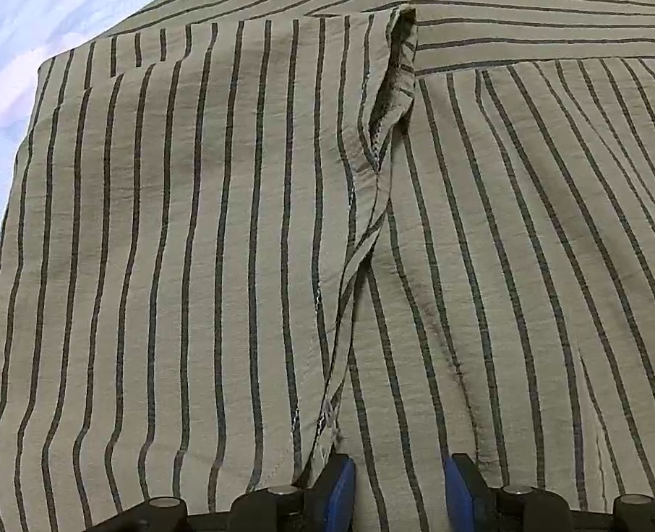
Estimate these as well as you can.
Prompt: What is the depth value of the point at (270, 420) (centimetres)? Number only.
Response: 15.0

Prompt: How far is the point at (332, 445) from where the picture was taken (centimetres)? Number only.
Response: 14.7

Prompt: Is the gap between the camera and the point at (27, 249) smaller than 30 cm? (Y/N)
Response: Y

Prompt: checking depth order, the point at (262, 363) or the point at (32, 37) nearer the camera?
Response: point at (262, 363)

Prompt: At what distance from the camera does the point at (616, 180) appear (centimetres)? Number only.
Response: 17.5

